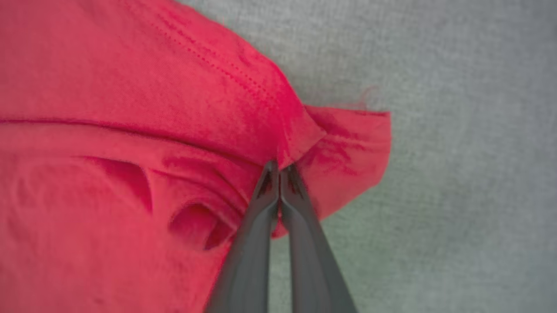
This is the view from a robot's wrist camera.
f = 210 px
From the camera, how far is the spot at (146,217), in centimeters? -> 10.5cm
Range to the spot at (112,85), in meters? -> 0.094m
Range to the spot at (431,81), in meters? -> 0.100m
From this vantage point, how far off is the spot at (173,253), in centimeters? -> 10.7cm
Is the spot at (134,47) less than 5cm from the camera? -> no
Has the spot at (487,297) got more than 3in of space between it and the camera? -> yes
